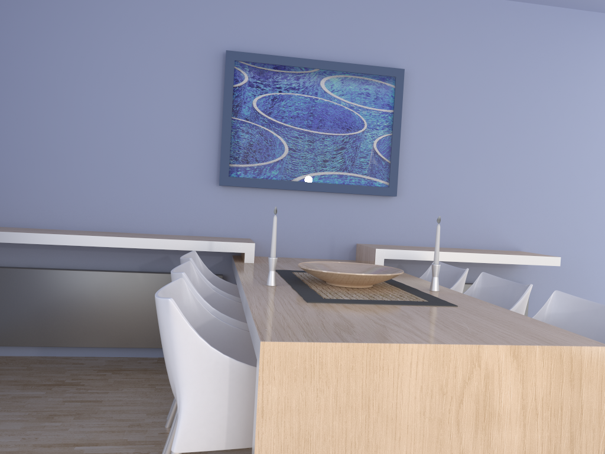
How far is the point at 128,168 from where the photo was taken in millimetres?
3495

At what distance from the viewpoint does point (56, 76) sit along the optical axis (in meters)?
3.40

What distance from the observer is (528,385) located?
145 centimetres

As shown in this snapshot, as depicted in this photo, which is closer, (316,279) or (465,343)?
(465,343)

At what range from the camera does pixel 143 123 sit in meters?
3.50

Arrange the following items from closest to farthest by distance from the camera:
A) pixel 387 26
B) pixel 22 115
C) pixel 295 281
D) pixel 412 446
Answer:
pixel 412 446
pixel 295 281
pixel 22 115
pixel 387 26

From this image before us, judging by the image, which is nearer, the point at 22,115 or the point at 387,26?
the point at 22,115

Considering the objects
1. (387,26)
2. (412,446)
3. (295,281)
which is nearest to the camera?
(412,446)

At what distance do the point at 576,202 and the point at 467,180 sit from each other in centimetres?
91

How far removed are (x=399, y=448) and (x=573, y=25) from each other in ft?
12.4

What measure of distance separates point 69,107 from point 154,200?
31.8 inches

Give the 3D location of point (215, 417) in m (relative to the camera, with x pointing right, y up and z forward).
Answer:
(-0.24, -0.53, 1.47)

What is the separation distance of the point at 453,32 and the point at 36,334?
3547 mm

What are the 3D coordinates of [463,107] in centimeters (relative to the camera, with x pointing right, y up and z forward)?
(119, 88, 386)

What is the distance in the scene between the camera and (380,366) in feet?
4.52

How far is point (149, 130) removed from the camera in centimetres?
351

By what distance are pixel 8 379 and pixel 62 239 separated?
0.85 meters

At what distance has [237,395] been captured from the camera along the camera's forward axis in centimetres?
148

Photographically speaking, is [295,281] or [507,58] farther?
[507,58]

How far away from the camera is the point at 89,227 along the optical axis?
3.47 metres

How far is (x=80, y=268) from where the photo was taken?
11.4ft

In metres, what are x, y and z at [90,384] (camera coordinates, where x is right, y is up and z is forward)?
(-1.21, -0.90, 2.98)

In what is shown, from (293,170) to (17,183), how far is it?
1796 mm
